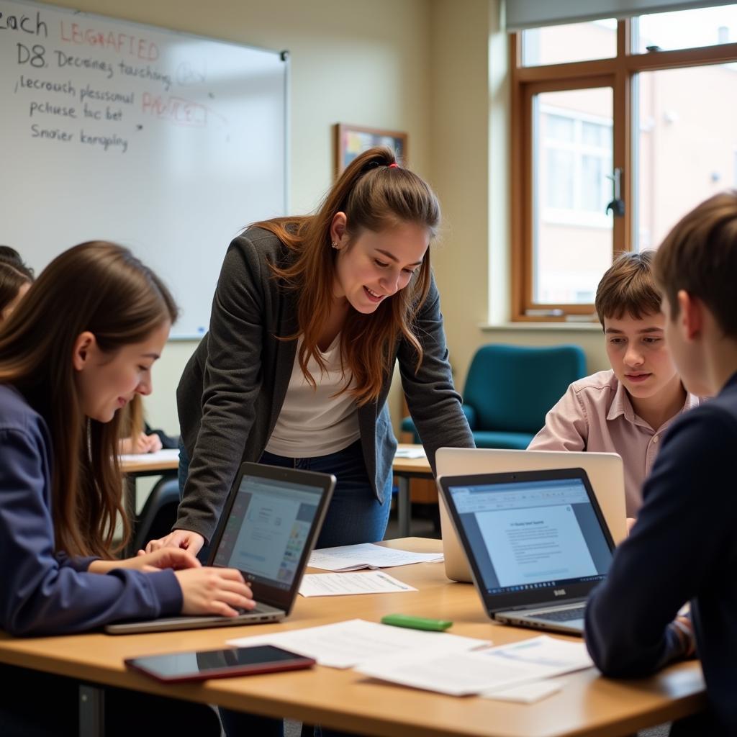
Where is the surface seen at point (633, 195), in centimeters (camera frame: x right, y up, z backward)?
(139, 91, -568)

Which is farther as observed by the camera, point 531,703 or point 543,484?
point 543,484

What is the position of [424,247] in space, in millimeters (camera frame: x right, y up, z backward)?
(105, 226, -2016)

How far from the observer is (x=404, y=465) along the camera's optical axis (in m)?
3.44

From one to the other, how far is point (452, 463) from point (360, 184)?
1.81ft

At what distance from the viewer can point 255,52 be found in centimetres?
517

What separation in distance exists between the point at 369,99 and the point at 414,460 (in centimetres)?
288

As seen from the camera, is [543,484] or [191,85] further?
[191,85]

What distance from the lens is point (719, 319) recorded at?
125 centimetres

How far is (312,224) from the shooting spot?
2.07m

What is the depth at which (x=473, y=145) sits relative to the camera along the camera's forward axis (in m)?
6.01

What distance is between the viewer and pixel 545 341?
5.74 meters

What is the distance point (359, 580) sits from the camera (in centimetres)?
184

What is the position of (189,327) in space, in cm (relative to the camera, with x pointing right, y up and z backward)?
(-81, 18, -492)

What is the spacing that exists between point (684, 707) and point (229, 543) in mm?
725

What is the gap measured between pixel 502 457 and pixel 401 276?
41cm

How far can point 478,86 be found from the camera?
5.97m

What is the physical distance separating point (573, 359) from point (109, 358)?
4085 millimetres

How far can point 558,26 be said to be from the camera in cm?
588

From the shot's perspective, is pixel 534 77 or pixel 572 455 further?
pixel 534 77

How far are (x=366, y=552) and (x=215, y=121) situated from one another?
3.37 metres

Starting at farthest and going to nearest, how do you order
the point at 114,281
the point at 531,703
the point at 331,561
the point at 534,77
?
the point at 534,77 > the point at 331,561 > the point at 114,281 > the point at 531,703

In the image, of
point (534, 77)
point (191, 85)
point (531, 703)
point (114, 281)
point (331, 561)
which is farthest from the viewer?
point (534, 77)
